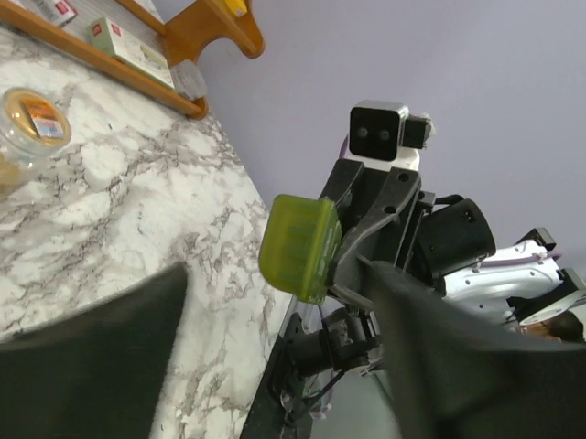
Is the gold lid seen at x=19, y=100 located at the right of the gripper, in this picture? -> No
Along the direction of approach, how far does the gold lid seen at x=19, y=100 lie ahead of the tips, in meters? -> Approximately 0.106 m
